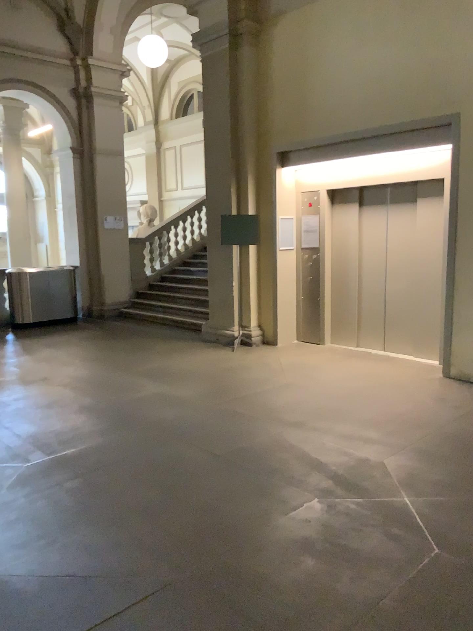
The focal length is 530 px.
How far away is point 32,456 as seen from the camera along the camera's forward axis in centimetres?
367

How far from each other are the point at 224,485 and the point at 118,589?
1.03 metres

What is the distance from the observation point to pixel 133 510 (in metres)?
2.94

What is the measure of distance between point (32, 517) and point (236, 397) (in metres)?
2.38

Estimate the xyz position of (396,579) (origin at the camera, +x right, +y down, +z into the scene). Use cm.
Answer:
(72, 120, 233)

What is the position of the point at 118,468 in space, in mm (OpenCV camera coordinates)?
(-773, 1053, 3463)

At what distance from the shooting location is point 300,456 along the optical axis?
363 centimetres

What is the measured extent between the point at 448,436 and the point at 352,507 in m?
1.33

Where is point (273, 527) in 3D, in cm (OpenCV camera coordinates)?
(20, 115, 275)

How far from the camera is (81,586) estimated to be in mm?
2316

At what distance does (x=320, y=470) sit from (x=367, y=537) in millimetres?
759

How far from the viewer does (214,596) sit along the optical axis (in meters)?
2.25

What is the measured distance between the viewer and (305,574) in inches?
93.7

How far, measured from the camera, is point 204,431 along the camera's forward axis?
4113 mm

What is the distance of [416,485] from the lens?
3.17 meters

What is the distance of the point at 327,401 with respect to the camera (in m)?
4.72
